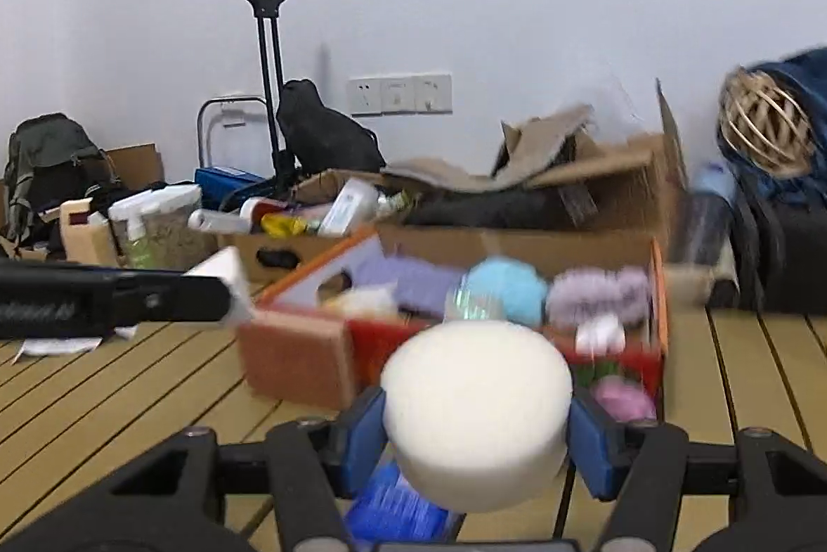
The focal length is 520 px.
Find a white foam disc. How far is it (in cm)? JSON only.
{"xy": [476, 401], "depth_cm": 12.5}
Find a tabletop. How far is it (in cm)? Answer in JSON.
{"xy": [757, 401], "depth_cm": 36.8}
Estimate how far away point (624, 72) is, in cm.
96.8
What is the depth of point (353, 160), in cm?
95.9
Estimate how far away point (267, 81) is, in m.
0.915
